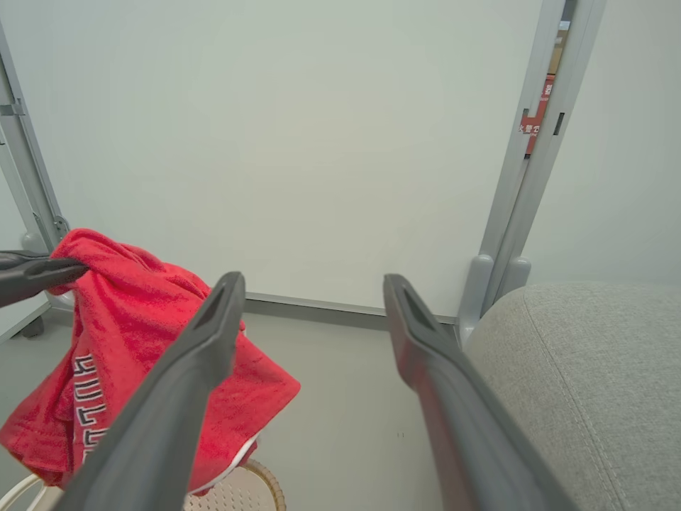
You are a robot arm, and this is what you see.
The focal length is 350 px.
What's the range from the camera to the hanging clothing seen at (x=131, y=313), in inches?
~6.3 inches
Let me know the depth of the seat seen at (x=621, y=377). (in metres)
~0.302 metres
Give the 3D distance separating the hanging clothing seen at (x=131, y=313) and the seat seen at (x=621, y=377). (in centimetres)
~36.6 centimetres
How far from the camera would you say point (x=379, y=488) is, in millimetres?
~533 millimetres
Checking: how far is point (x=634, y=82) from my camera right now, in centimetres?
~55.0 centimetres
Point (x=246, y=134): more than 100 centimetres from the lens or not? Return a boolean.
False
